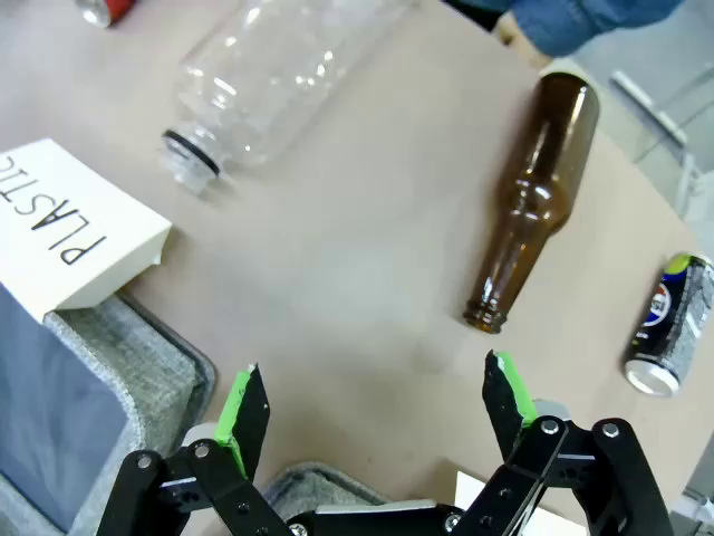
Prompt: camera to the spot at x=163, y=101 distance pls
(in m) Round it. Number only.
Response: 0.25

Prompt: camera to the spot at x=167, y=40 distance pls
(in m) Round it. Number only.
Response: 0.26

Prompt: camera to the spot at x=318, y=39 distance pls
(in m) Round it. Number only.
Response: 0.27

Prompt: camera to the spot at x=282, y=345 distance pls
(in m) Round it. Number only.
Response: 0.25

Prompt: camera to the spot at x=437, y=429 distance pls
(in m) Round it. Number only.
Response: 0.25

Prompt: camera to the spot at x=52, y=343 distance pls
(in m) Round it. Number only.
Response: 0.22

